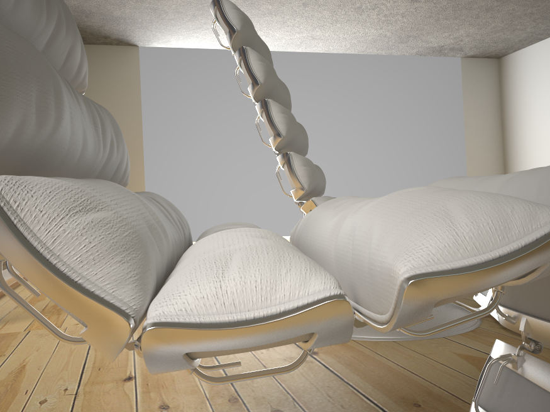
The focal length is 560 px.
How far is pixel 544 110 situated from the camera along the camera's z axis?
741 centimetres

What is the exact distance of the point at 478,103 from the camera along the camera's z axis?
26.7 ft

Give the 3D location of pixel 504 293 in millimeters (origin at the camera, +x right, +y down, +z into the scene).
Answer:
(183, 70, 442)

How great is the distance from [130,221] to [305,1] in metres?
5.65

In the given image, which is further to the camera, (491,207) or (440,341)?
(440,341)

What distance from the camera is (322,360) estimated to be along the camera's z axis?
4.35 feet

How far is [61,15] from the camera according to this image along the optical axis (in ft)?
2.18

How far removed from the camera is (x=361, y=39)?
697cm

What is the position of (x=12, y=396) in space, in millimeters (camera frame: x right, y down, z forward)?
(-545, 397, 1171)

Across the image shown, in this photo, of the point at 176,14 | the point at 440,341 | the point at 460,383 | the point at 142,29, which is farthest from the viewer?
the point at 142,29

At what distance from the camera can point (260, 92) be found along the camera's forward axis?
159 centimetres

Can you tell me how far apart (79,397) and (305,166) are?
2.62 ft

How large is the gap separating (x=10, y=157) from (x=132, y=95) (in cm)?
676

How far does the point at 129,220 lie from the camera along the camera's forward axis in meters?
0.37

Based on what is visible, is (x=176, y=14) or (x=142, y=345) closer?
(x=142, y=345)

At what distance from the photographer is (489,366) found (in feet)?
2.64

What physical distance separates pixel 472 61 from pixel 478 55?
14cm

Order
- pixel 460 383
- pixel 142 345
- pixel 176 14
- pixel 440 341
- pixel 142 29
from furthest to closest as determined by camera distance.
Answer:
pixel 142 29, pixel 176 14, pixel 440 341, pixel 460 383, pixel 142 345

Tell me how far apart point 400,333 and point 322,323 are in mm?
1230

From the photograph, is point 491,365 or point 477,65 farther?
point 477,65

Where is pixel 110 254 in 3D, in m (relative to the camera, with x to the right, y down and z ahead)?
(-0.10, 0.03, 0.33)

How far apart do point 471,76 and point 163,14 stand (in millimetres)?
4648

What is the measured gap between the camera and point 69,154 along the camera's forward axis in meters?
0.50
